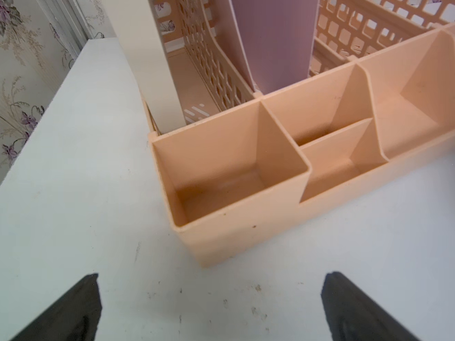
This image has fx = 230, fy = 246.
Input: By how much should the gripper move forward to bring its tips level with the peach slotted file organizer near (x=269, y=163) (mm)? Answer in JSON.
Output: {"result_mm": 98}
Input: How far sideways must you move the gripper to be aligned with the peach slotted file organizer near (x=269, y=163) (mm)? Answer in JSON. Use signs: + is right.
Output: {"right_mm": 44}
